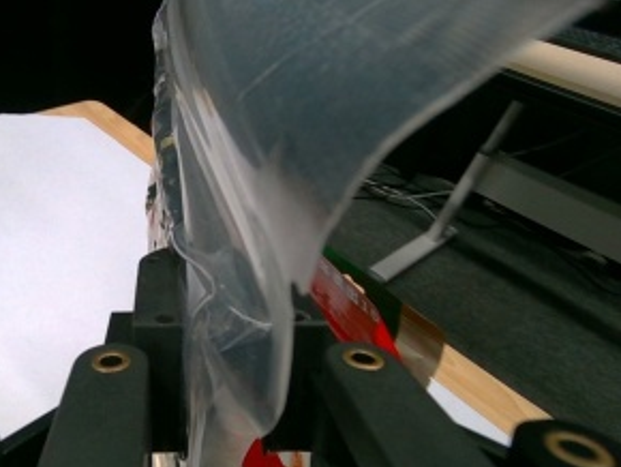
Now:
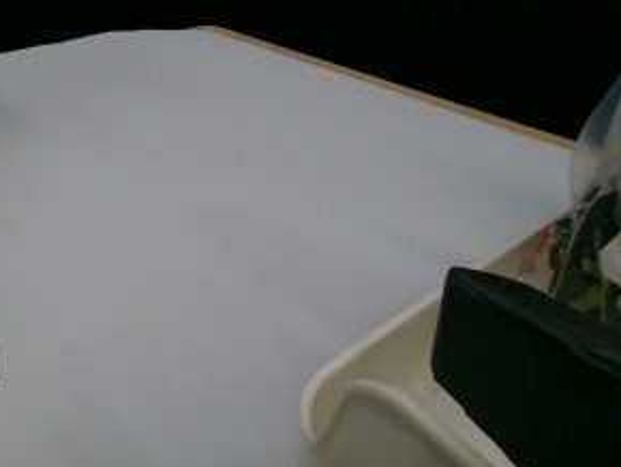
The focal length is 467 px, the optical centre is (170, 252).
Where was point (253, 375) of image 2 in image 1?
hidden
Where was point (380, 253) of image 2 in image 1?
hidden
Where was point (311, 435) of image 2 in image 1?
out of view
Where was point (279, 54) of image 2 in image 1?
[135, 154]
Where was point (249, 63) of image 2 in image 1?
[107, 165]
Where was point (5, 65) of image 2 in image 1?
out of view
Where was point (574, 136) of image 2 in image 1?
[433, 168]
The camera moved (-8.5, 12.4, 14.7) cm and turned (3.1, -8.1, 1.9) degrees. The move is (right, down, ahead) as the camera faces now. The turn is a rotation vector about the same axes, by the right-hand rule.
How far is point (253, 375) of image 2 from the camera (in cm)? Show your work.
In image 1: hidden, so can't triangulate
Depth ≈ 19.7 cm
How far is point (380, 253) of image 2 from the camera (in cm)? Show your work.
In image 1: hidden, so can't triangulate
Depth ≈ 25.9 cm
